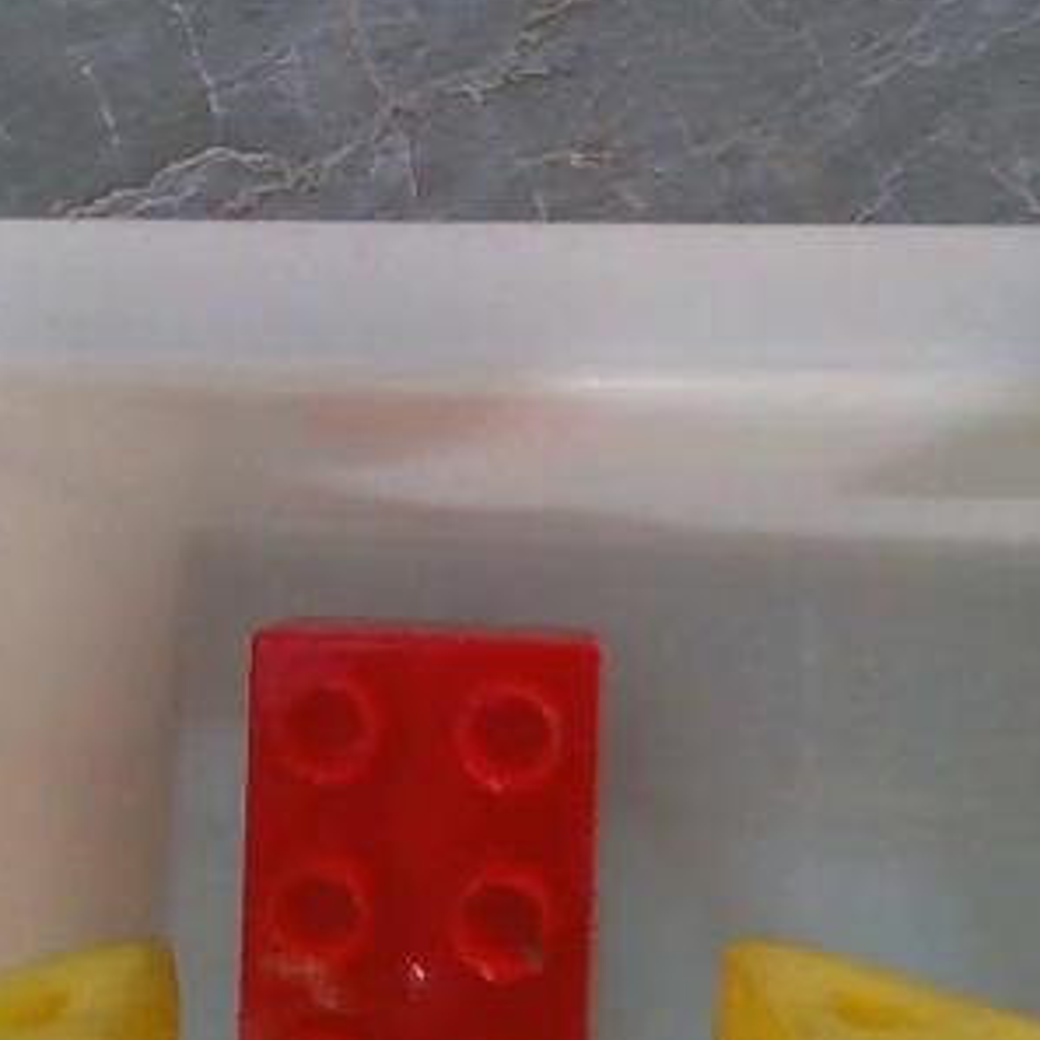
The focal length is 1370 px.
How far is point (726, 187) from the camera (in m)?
0.16
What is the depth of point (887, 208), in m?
0.15
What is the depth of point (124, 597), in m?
0.14
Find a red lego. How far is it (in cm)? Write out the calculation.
Location: (421, 961)
Endpoints: (241, 978), (591, 989)
Size in the image = √((591 − 241)² + (989 − 978)²) = 350 px
Actual size ≈ 2.7 cm
Depth = focal length × actual size / size in the image = 1370 × 2.7 / 350 = 10.6 cm
